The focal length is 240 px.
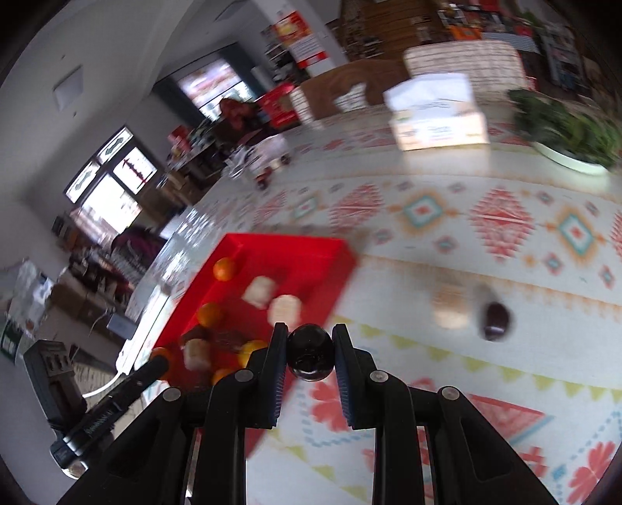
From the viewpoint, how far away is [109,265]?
109.09 inches

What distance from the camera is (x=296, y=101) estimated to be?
82.1 centimetres

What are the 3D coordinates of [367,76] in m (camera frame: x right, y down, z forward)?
(0.205, -0.654, 0.601)

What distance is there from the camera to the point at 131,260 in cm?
96.9

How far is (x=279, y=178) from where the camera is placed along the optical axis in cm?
49.1

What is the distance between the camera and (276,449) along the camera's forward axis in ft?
0.525

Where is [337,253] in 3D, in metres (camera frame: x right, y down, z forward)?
(0.027, -0.013, 0.211)

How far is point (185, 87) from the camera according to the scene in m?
3.936

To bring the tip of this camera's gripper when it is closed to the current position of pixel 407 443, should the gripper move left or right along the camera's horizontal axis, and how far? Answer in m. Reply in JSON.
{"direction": "right", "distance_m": 0.026}

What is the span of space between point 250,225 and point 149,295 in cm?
37.3

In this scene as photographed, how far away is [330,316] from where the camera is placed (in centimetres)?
21.8

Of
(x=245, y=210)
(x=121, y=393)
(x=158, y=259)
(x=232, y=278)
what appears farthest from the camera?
(x=158, y=259)

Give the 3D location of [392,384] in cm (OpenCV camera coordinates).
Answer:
(3.0, 4.0, 7.2)

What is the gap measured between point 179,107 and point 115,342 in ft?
16.845

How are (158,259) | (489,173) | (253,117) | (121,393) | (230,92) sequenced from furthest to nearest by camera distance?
1. (230,92)
2. (253,117)
3. (158,259)
4. (489,173)
5. (121,393)

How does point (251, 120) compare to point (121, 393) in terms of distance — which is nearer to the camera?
point (121, 393)

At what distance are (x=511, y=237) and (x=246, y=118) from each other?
12.301ft

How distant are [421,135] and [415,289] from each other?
235 mm

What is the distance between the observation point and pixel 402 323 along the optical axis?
17.8 centimetres

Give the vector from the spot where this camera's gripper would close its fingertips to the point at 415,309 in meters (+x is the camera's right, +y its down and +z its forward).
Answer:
(0.088, -0.003, 0.050)

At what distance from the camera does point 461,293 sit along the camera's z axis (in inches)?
5.78

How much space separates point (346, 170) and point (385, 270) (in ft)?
0.726

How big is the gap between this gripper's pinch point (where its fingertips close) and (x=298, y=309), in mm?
84

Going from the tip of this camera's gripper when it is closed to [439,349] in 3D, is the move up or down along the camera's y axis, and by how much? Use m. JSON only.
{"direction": "down", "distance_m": 0.023}

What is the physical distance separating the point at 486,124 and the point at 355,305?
37.5 centimetres

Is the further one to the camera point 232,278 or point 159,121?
point 159,121

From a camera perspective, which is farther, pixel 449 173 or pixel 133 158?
pixel 133 158
